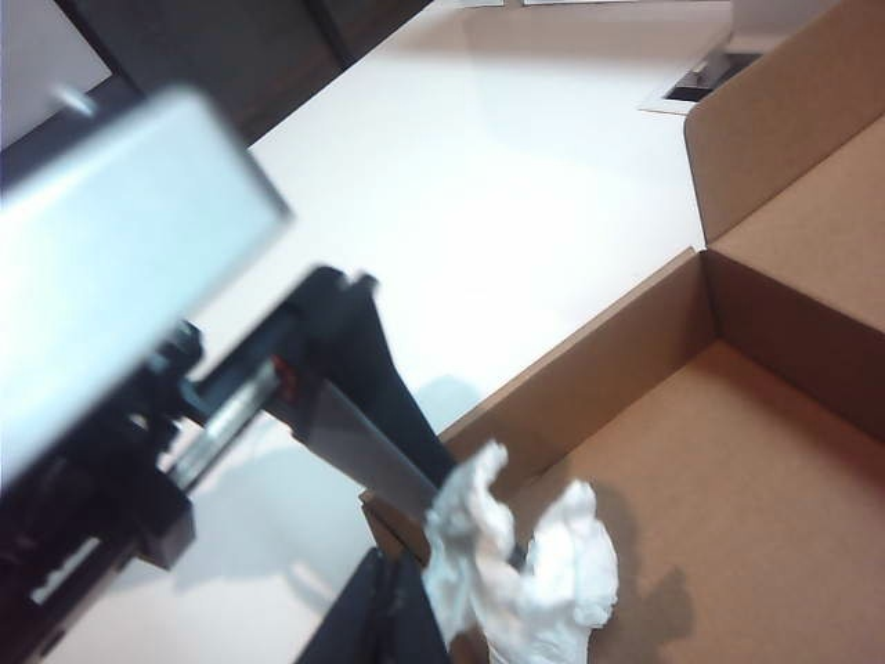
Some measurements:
Prompt: Relative to the hand, does the box near column 716, row 404 fall on the left or right?
Response: Right

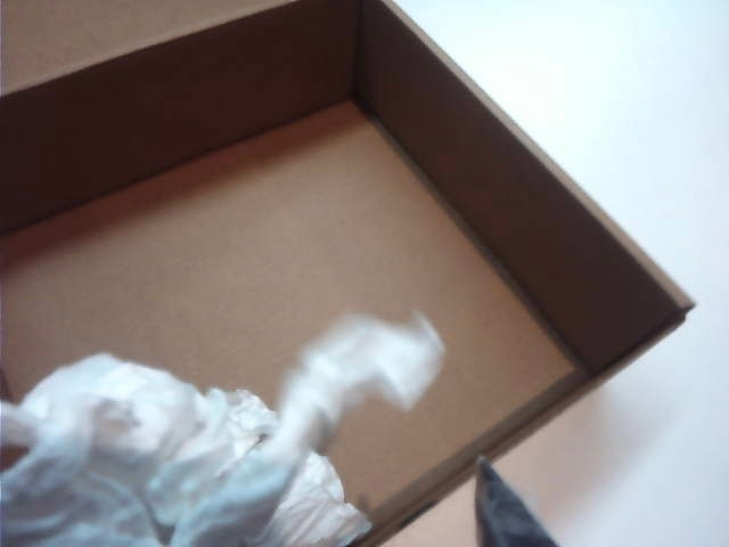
Prompt: Relative to the hand, does the box near column 231, row 176 fall on the left or right?
Response: Left

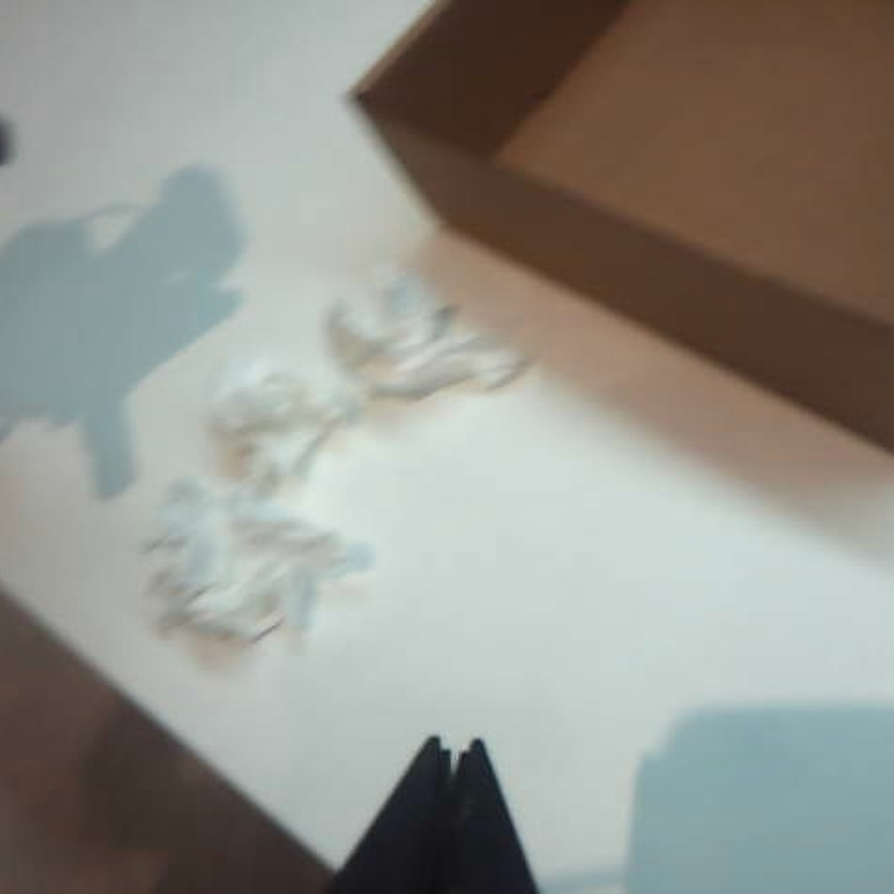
Prompt: Relative to the hand, does the box near column 833, row 194 fall on the left or right?
Response: Right

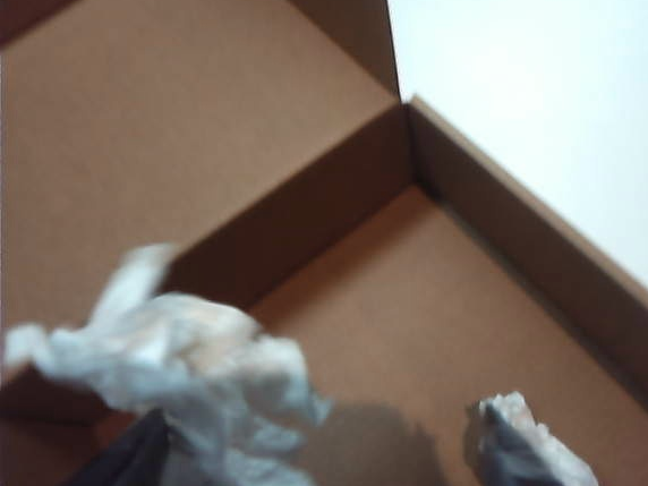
Prompt: Relative to the hand, does the box near column 205, row 104 fall on the left or right?
Response: Left

